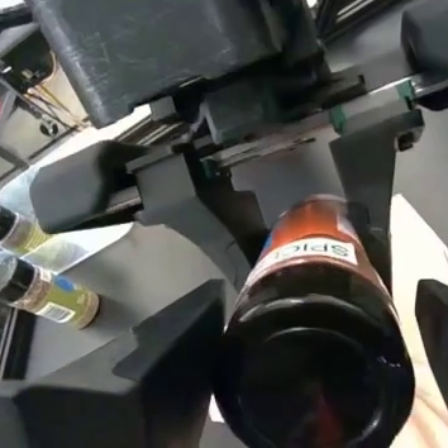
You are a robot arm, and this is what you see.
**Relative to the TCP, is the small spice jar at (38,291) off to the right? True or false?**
False

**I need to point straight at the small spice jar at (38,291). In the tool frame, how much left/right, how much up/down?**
Left: 0.264 meters and down: 0.152 meters

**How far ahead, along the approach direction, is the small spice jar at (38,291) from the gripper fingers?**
0.270 meters

